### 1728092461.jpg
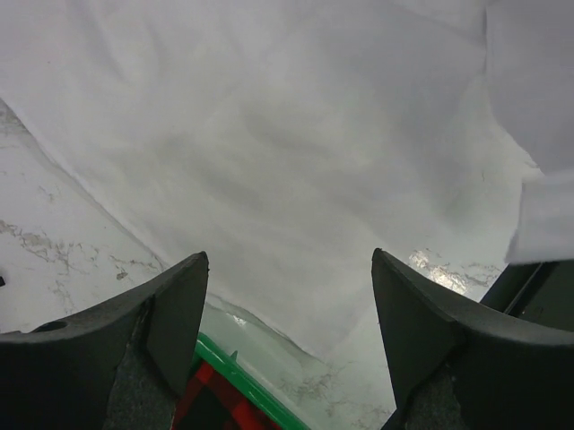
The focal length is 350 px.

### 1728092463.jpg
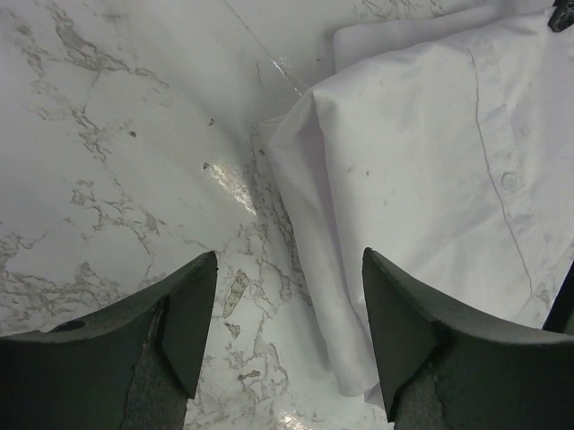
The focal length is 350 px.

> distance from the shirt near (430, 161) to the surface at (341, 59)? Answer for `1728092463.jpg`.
Approx. 8.1 centimeters
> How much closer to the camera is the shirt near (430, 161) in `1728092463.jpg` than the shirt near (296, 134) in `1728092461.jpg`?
14.5 centimeters
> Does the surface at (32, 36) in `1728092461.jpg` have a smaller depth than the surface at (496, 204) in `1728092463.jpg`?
No
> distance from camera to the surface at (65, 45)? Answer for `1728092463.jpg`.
Approx. 15.1 centimeters
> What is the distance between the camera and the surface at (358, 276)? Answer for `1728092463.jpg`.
Approx. 17.9 centimeters
